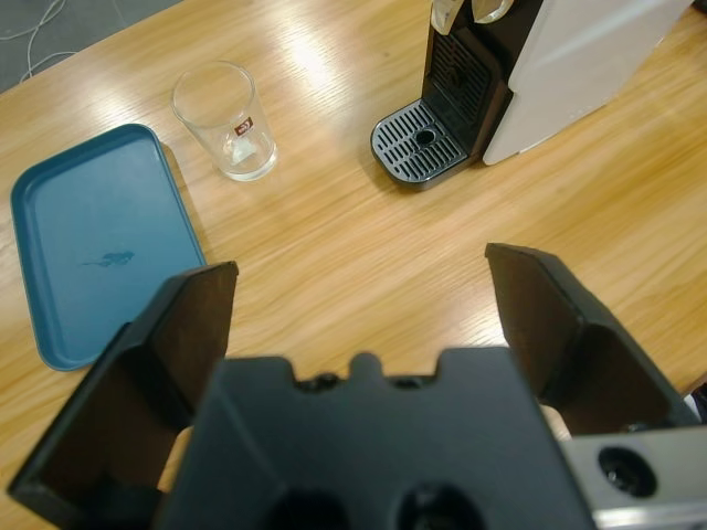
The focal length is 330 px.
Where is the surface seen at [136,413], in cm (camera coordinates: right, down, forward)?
(-5.0, 2.8, 7.3)

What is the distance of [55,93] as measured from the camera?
0.392 m

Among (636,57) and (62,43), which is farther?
(62,43)

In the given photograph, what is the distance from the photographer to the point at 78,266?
0.332 m

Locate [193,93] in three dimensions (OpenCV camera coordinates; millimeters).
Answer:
(-151, -175, 296)

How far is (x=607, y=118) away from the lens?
1.175 ft

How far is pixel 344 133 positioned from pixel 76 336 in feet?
1.118

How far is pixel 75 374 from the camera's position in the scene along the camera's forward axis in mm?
303

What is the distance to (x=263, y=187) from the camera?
13.78 inches

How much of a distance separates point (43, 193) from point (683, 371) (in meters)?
0.668

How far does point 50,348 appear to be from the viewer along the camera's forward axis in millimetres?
307

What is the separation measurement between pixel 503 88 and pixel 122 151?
15.47 inches

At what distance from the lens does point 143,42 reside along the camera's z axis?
0.407m

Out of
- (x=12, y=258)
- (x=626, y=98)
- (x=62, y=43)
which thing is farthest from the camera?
(x=62, y=43)

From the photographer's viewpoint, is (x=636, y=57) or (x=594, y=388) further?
(x=636, y=57)

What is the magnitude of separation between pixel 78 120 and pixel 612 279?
23.92 inches

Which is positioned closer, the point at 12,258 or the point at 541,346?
the point at 541,346

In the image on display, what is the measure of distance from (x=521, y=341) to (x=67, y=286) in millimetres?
413

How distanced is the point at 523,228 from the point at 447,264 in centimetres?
8.6

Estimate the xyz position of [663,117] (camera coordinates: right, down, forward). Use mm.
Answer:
(339, -189, 357)

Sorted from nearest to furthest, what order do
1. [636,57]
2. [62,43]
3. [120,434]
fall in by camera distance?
[120,434] < [636,57] < [62,43]

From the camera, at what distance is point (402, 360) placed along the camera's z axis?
0.984 ft

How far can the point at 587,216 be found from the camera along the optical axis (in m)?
0.329
